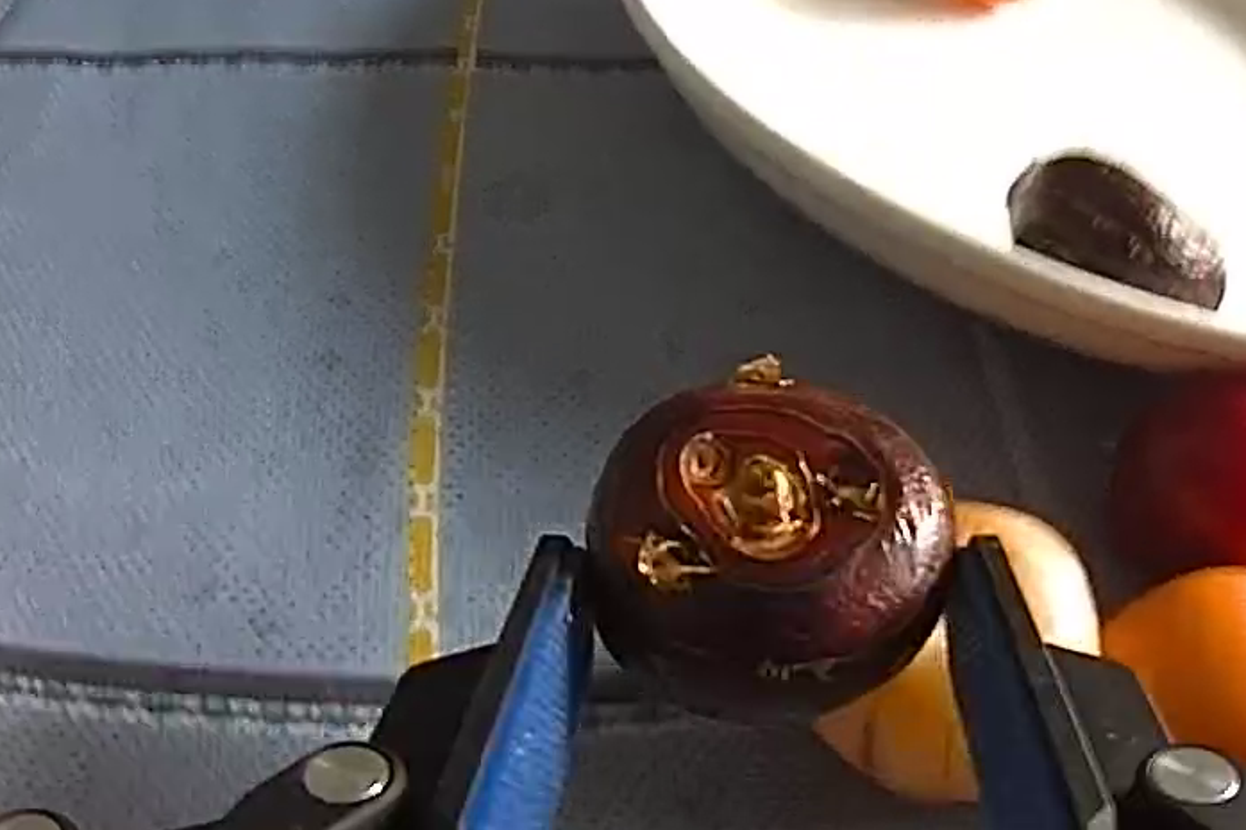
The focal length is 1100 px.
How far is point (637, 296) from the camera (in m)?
0.217
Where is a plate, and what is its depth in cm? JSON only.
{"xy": [1193, 43], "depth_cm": 32.4}
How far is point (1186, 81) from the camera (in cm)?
30.5
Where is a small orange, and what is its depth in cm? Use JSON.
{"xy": [1232, 657], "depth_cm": 14.0}
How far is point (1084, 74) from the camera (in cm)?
29.6
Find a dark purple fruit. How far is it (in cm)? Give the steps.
Pixel: (766, 537)
Edge pixels: (612, 454), (917, 645)
Size in pixels = √((917 - 612)² + (645 - 454)²) = 360 px
Real size ≈ 3.9 cm
Depth = focal length × real size / size in pixels = 1100 × 3.9 / 360 = 11.9 cm
